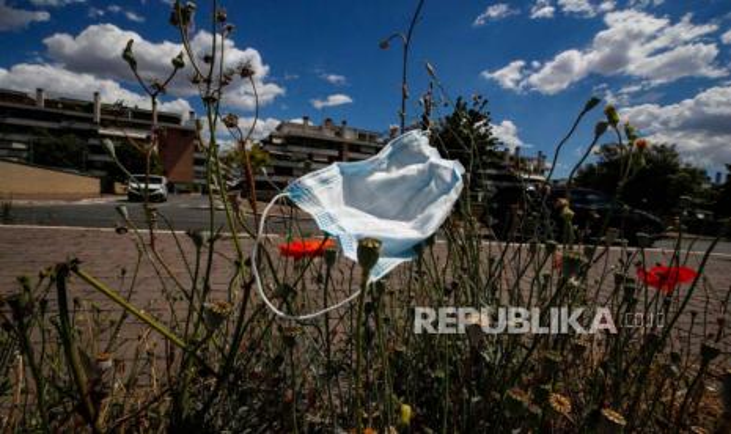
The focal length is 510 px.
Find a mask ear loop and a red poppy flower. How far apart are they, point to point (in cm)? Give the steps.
Mask ear loop: pixel (258, 279), depth ~ 36.9 cm
Red poppy flower: pixel (665, 277), depth ~ 50.2 cm
Difference across the image ~ 37.2 cm
Depth difference = 50.2 - 36.9 = 13.3 cm
Total distance = sqrt(difference across the image**2 + depth difference**2) = sqrt(37.2**2 + 13.3**2) = 39.5 cm
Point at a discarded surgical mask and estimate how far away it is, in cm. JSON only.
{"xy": [378, 203], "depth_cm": 46.3}
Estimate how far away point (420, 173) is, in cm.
47.4
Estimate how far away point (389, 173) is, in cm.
48.1
